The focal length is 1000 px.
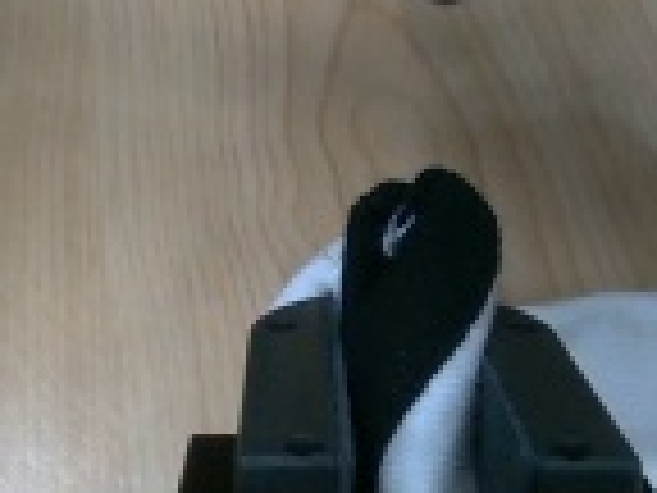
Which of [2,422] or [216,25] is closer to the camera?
[2,422]

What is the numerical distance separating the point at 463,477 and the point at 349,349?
0.052 ft

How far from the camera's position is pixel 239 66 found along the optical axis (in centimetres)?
15.8

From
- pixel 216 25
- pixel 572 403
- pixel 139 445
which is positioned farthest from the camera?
pixel 216 25

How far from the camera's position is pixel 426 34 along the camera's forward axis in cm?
16.3

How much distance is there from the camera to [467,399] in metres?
0.090

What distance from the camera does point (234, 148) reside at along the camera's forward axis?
0.487 ft

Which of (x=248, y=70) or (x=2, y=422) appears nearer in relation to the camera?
(x=2, y=422)

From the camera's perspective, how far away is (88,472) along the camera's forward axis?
119mm

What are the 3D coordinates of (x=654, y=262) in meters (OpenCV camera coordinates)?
(0.045, 0.002, 0.140)

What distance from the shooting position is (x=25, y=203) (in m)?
0.141

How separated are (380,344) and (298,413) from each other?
1.5 centimetres

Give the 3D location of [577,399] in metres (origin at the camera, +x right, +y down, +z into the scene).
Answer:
(0.020, 0.013, 0.081)

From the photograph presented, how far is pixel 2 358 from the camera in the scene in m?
0.127

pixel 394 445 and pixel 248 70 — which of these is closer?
pixel 394 445

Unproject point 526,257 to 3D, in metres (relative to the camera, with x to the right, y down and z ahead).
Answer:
(0.027, 0.002, 0.139)

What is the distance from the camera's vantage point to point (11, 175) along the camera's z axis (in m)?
0.144

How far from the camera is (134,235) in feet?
0.455

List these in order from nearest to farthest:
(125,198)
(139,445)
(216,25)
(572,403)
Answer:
(572,403) → (139,445) → (125,198) → (216,25)

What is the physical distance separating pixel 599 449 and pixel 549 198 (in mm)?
77

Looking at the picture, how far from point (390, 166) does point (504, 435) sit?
7.3 centimetres

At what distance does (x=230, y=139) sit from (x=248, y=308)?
1.16 inches

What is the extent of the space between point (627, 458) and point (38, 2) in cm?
12.8
